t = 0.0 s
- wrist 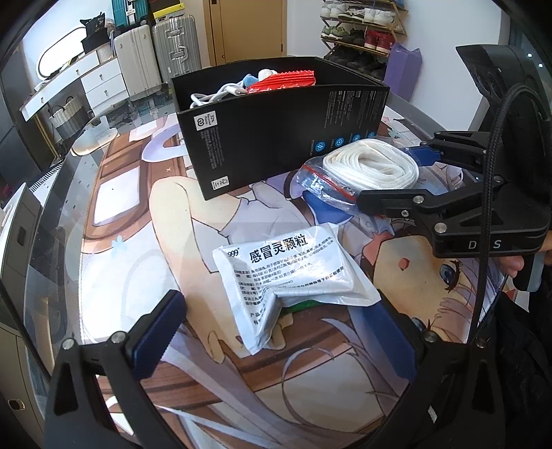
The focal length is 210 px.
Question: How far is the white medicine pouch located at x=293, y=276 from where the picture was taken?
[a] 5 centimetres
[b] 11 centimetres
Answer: [b]

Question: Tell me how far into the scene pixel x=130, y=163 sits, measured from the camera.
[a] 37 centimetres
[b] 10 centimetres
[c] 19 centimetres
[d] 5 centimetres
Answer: [c]

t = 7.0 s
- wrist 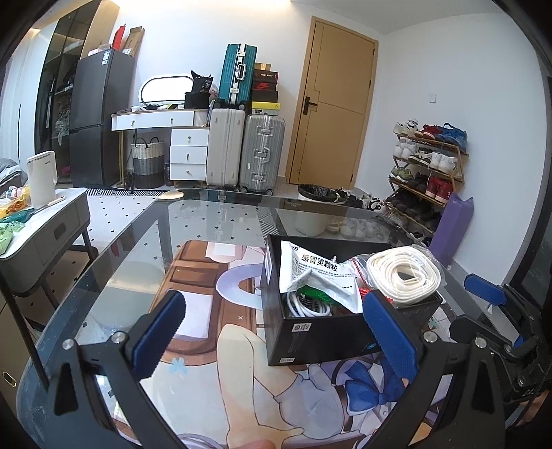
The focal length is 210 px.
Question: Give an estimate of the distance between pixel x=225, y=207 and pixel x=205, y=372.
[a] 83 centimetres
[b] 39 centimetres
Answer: [b]

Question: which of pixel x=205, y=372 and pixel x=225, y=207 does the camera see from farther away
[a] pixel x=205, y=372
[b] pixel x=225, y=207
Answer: [b]

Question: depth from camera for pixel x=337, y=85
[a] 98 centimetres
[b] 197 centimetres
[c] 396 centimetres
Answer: [b]

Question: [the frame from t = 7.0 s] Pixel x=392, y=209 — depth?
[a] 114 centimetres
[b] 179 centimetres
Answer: [b]

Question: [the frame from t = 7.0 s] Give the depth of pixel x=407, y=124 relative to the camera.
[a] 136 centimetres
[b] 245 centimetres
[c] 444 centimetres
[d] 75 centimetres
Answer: [a]

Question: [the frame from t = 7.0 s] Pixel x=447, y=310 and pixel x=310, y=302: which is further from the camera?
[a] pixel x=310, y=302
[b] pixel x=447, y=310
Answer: [b]

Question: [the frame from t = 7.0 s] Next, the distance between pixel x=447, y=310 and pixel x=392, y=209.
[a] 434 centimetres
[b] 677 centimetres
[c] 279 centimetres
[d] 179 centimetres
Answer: [d]

